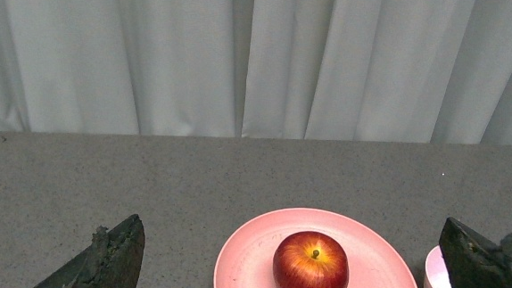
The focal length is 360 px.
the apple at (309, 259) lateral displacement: Right by 4 centimetres.
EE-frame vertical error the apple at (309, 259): Down by 20 centimetres.
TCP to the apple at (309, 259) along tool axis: 18 centimetres.
